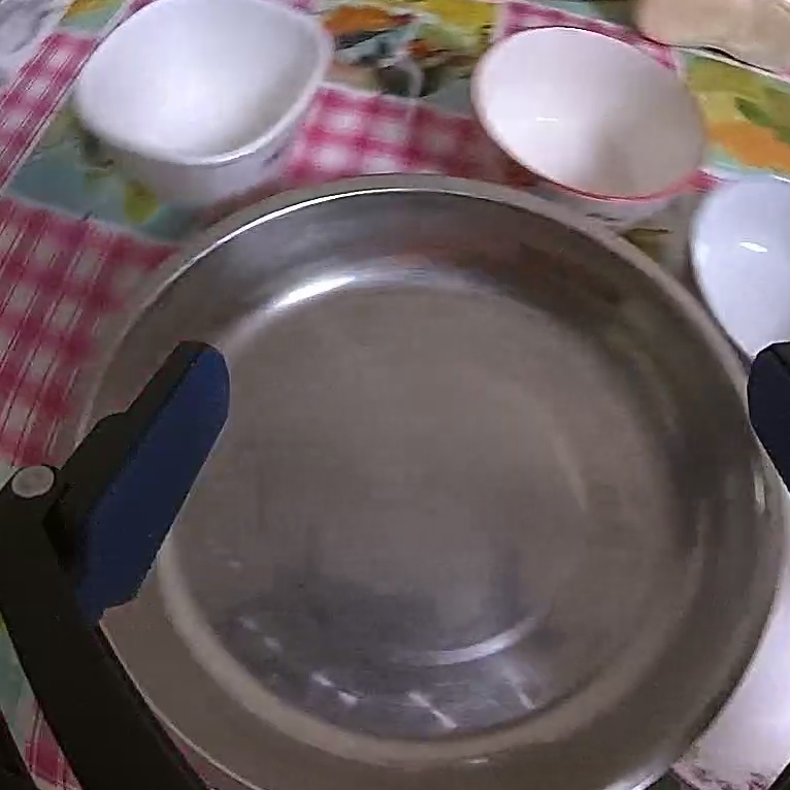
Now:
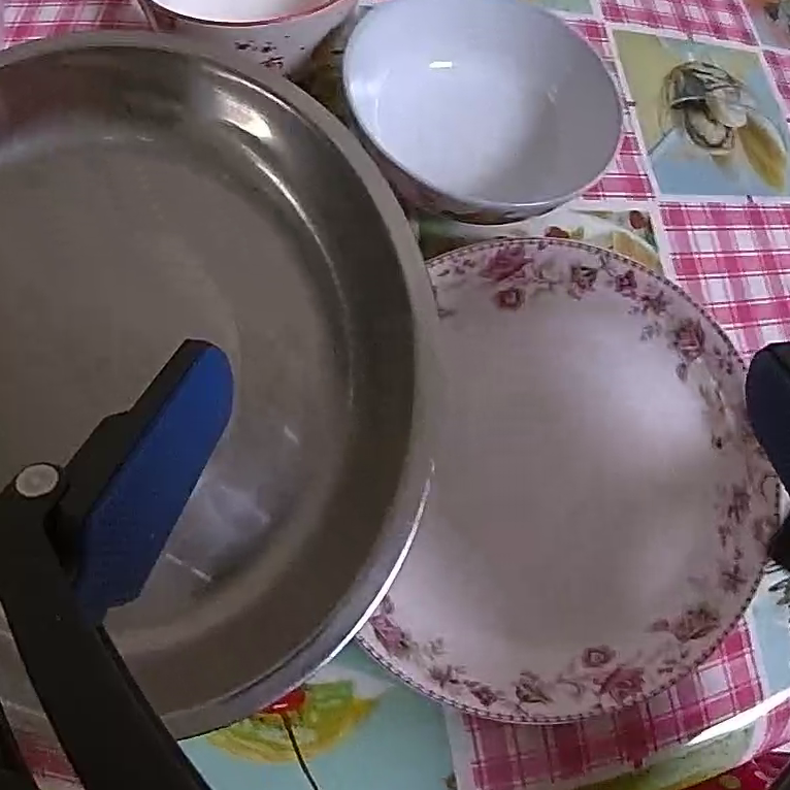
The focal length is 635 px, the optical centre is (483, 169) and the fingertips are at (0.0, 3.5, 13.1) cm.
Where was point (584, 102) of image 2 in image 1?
out of view
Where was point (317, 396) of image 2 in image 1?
[658, 552]
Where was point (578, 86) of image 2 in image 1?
out of view
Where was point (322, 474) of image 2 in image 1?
[659, 620]
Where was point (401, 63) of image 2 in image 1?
[723, 244]
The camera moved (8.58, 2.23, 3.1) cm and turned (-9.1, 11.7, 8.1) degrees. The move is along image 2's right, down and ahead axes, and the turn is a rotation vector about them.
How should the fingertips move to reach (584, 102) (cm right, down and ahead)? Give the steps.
Match in image 1: out of view, so can't triangulate
Estimated depth ≈ 27.3 cm
Right of the camera = (x - centre x) × depth / focal length = (584 - 483) × 27.3 / 635 = 4.3 cm
Down from the camera = (y - centre y) × depth / focal length = (102 - 169) × 27.3 / 635 = -2.9 cm
From the fingertips = (right, down, depth) - fingertips = (4.3, -2.9, 27.3) - (0.0, 3.5, 13.1) = (4.3, -6.4, 14.2) cm
Between the fingers? no
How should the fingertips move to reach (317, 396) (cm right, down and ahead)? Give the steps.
Match in image 1: (658, 552)
Lens distortion: too large to triangulate
Estimated depth ≈ 18.2 cm
Right of the camera ≈ -5.1 cm
Down from the camera ≈ 7.0 cm
From the fingertips = (right, down, depth) - fingertips = (-5.1, 7.0, 18.2) - (0.0, 3.5, 13.1) = (-5.1, 3.5, 5.1) cm
Between the fingers? no
